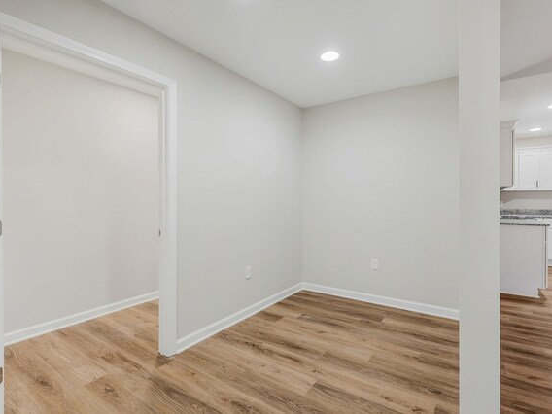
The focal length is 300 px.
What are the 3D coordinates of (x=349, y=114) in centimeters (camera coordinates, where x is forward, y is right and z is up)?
(369, 91, 115)

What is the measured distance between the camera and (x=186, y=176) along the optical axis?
2.48 meters

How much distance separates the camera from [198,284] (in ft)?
8.56

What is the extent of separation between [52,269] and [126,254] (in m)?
0.73

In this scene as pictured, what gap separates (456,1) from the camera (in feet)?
6.22

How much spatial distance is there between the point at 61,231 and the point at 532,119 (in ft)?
21.2

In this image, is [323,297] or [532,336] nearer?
[532,336]

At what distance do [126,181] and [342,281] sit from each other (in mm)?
2887

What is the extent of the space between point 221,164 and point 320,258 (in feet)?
6.34

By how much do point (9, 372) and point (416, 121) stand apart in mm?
4171

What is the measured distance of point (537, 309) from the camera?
3.28 metres

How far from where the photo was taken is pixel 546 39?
239 centimetres

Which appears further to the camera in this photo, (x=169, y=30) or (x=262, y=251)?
(x=262, y=251)

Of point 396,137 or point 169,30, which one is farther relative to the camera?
point 396,137

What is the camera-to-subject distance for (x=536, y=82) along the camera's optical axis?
310cm

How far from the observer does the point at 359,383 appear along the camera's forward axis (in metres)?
1.99

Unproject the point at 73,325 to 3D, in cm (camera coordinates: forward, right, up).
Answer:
(290, -198, -116)

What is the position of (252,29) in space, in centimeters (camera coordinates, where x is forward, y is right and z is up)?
(224, -18, 134)

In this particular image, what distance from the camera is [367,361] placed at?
227 cm

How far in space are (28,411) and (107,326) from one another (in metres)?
1.19

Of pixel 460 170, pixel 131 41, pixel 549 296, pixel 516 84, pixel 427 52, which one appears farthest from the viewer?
pixel 549 296

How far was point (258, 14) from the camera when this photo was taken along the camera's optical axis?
6.75 ft

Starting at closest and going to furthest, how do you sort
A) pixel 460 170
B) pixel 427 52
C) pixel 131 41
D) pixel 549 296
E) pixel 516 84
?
pixel 460 170
pixel 131 41
pixel 427 52
pixel 516 84
pixel 549 296
